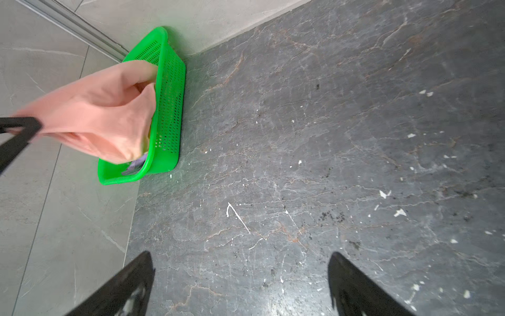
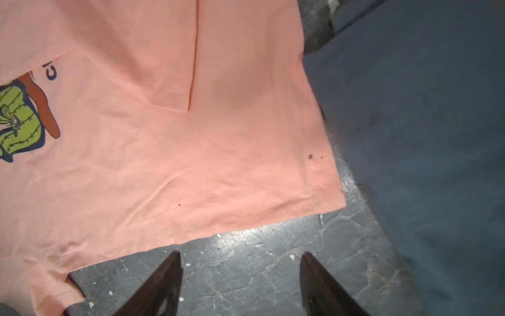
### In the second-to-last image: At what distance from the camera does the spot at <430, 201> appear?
Approx. 7.8 inches.

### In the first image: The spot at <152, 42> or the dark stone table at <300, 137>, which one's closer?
The dark stone table at <300, 137>.

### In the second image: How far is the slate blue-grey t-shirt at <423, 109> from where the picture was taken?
Approx. 4.3 inches.

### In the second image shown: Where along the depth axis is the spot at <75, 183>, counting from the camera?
Approx. 8.4 inches.

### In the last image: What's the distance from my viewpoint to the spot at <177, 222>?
Approx. 7.8 inches.

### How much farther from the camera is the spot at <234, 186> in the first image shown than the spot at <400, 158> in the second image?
8.9 inches.

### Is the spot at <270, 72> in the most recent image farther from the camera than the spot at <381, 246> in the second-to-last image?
No.

